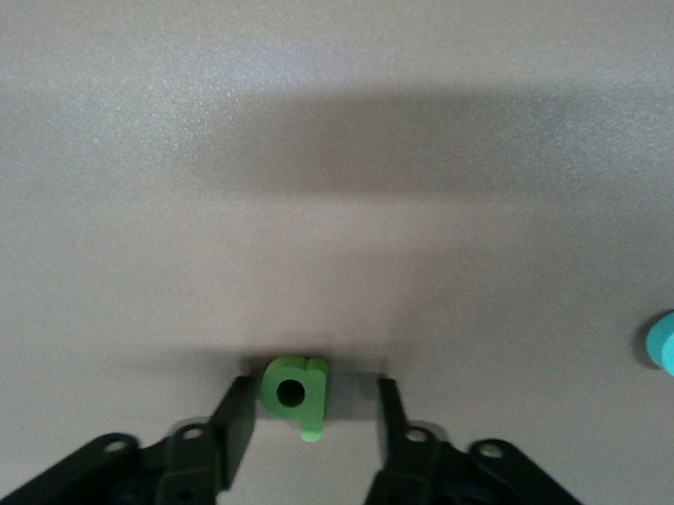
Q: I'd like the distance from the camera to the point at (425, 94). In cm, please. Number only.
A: 12.9
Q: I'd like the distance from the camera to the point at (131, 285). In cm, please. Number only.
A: 14.8
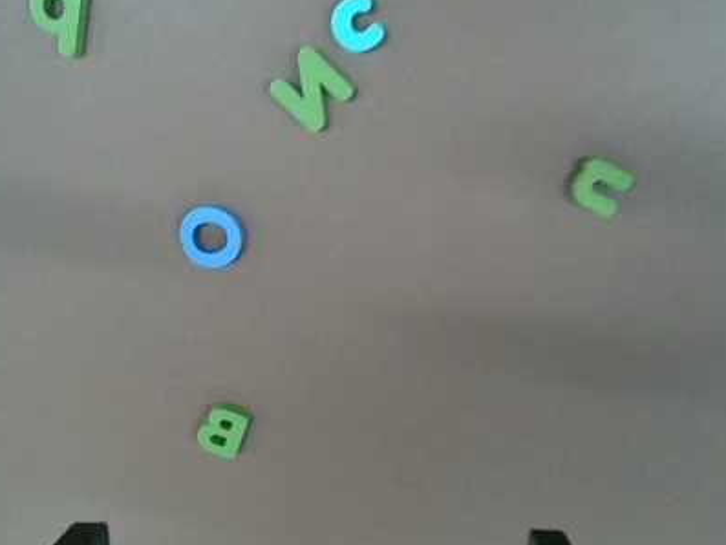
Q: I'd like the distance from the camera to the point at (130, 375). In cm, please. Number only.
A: 40.9
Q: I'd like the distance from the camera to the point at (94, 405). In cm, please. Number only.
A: 41.6
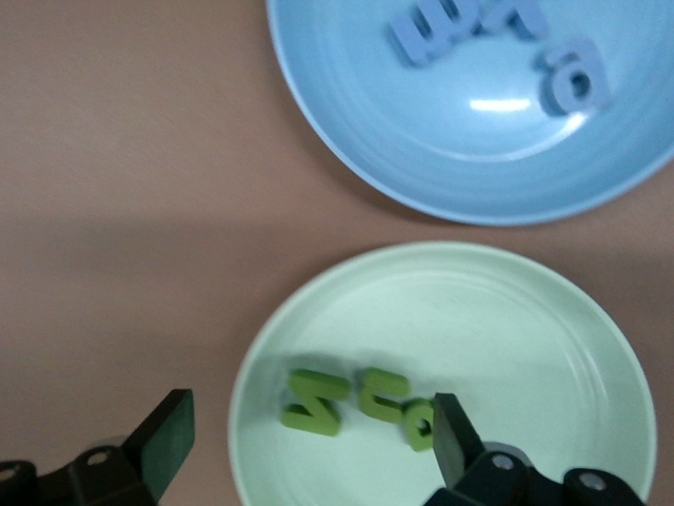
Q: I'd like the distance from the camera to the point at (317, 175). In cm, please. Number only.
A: 20.6
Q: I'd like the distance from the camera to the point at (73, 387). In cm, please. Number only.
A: 23.0
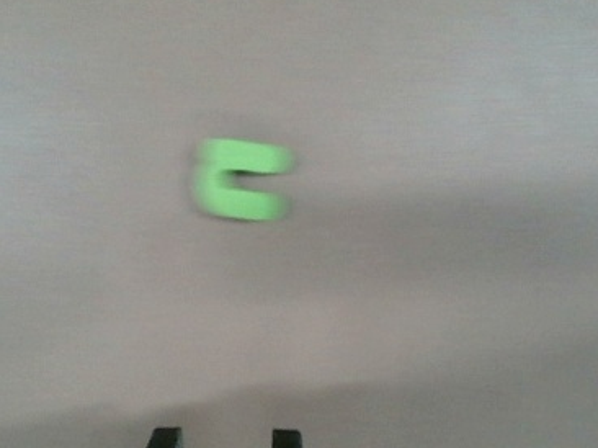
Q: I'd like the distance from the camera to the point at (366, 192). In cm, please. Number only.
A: 20.7
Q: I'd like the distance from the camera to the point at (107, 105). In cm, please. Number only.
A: 19.5
